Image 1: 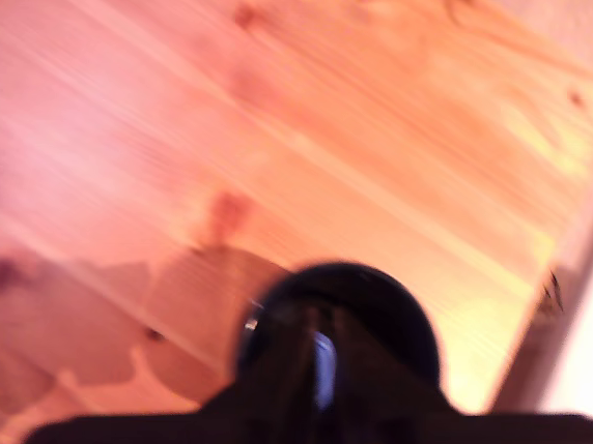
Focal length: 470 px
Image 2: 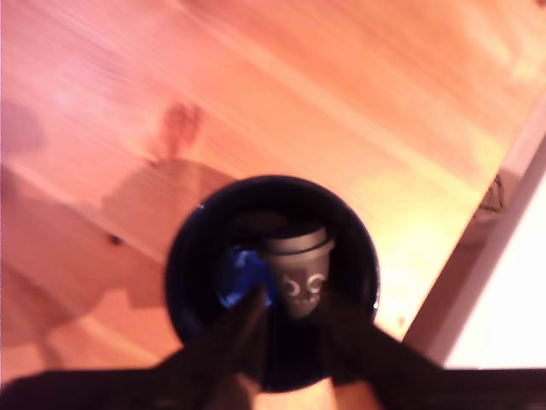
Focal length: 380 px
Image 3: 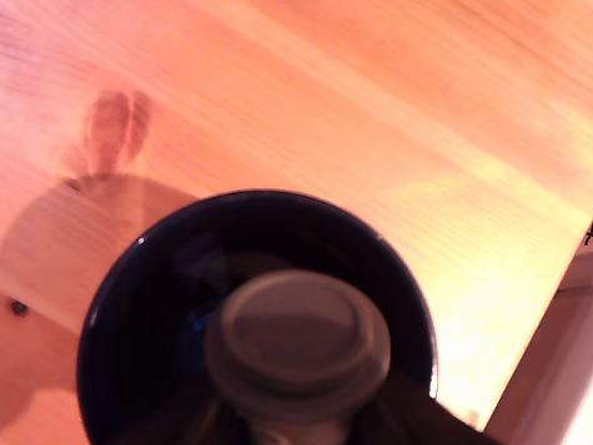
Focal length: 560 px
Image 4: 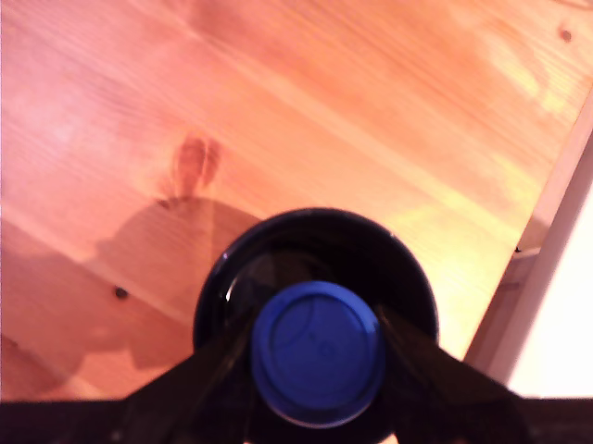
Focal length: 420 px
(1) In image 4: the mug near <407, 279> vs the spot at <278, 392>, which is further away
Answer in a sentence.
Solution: The mug near <407, 279> is more distant.
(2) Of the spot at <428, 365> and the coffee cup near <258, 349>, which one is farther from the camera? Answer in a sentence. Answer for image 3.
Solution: My answer is the spot at <428, 365>.
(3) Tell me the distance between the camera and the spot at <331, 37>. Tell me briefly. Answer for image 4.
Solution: 256 mm or so.
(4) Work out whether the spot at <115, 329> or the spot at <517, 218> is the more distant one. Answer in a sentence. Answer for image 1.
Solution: The spot at <517, 218> is deeper.
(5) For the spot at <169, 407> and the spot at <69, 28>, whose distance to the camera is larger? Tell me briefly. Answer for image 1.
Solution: Probably the spot at <69, 28>.
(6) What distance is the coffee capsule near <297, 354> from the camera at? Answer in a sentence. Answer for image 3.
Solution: The depth is 97 mm.
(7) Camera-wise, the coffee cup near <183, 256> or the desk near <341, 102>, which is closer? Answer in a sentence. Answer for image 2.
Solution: The coffee cup is closest.
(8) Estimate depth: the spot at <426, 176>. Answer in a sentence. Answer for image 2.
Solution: It's roughly 253 mm from the lens.
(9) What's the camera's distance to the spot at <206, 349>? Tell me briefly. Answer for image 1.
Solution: Maybe 267 mm.
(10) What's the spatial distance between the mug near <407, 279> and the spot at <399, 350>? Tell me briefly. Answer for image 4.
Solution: Roughly 61 mm.
